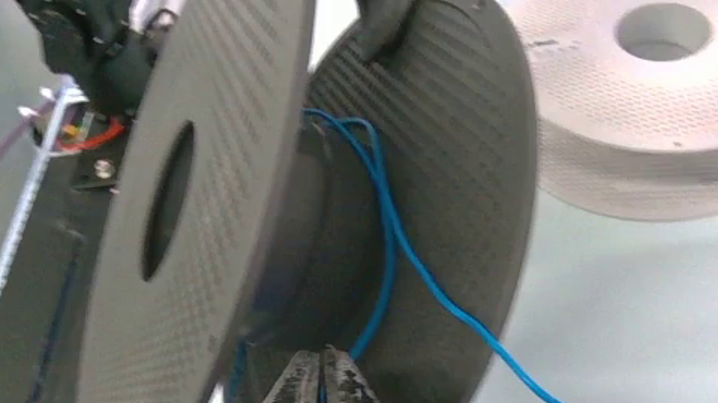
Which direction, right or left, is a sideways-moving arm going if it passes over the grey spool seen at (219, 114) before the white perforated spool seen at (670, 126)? right
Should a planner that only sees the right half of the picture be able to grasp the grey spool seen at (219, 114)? no
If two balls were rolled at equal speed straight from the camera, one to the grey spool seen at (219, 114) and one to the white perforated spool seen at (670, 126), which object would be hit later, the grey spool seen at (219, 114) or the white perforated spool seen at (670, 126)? the white perforated spool
